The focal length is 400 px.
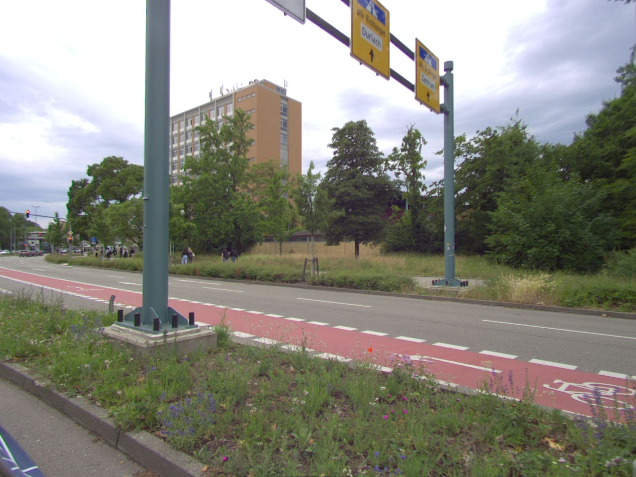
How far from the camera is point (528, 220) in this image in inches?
789

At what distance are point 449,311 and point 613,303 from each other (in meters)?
4.08

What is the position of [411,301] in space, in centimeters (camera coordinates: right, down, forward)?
(307, 201, 1309)

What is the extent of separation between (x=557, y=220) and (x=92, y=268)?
37.8 m

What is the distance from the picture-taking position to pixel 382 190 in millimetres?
30618

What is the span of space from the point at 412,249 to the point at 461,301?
21.7m

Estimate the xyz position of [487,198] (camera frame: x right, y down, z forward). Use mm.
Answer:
(13080, -3025, 30783)

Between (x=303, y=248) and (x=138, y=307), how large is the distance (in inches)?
1440

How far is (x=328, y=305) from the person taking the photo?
38.6 feet

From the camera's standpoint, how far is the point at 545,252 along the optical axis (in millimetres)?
18569

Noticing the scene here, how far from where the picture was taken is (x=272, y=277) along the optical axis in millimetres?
18952

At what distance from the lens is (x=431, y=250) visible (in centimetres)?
3426

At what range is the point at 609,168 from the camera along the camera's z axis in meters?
25.5

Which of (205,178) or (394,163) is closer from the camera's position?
(394,163)

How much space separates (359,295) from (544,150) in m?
19.6

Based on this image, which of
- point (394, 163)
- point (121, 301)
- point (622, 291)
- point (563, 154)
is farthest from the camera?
point (394, 163)

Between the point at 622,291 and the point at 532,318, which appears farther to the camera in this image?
the point at 622,291

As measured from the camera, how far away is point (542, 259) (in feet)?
61.3

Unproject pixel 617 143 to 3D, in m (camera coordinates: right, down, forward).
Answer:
(19.60, -6.02, 26.20)

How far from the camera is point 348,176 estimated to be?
3113 centimetres

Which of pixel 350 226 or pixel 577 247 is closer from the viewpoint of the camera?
pixel 577 247

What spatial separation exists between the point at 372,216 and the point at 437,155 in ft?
25.2

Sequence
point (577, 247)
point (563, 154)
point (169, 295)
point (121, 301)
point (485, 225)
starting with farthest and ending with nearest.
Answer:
1. point (485, 225)
2. point (563, 154)
3. point (577, 247)
4. point (169, 295)
5. point (121, 301)
